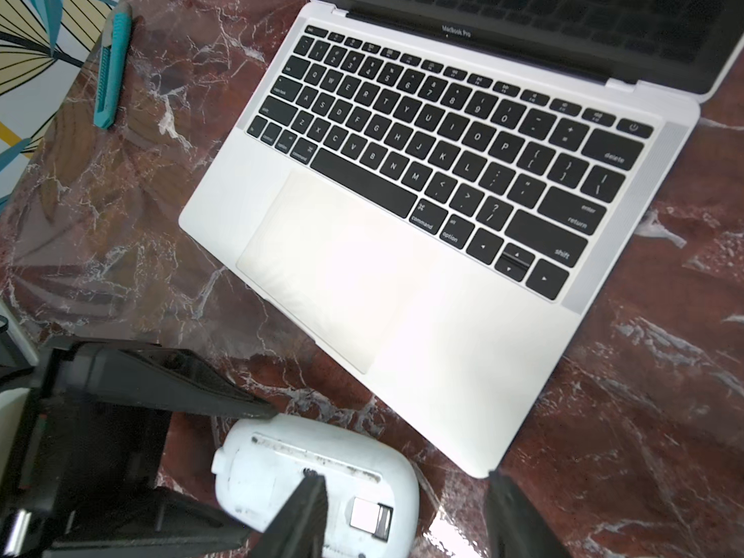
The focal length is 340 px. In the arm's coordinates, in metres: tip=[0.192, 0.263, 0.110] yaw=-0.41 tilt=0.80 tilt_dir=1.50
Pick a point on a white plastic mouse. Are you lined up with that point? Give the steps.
White plastic mouse: pixel (272, 450)
Where the gripper would land if lowered vertically: (462, 452)
Gap right in the picture ≈ -0.090 m
Gap up in the picture ≈ 0.000 m
Picture right, in the arm's axes = (cos(yaw), sin(yaw)) = (cos(-0.41), sin(-0.41)) = (0.917, -0.399)
Picture up, in the arm's axes = (-sin(yaw), cos(yaw)) = (0.399, 0.917)
Move = gap right * picture right + gap up * picture up = -0.090 * (0.917, -0.399) + 0.000 * (0.399, 0.917) = (-0.083, 0.036) m
New position = tip + move = (0.192, 0.263) + (-0.083, 0.036) = (0.109, 0.299) m
Distance to move = sqrt((-0.083)^2 + 0.036^2) = 0.090 m
Lined up (within 0.02 m)? 0.090 >= 0.02, so no
